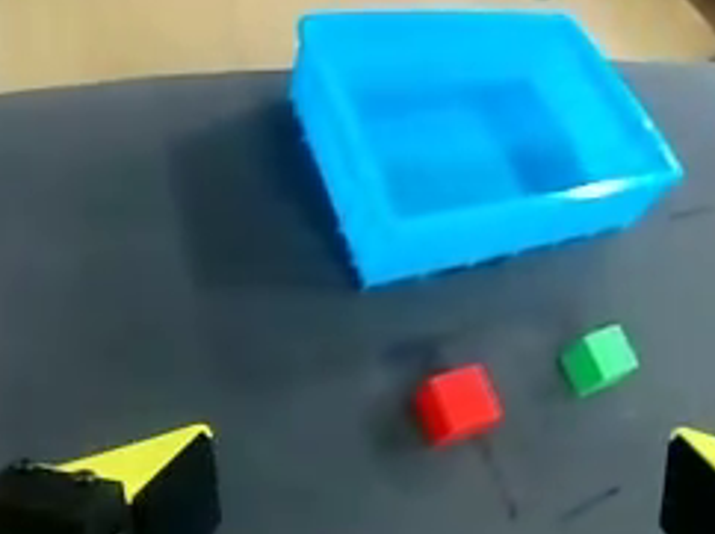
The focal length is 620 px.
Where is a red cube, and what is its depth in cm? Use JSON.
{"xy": [456, 402], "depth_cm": 30.0}
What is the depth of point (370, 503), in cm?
28.1
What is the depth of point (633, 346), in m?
0.394
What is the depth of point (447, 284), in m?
0.376
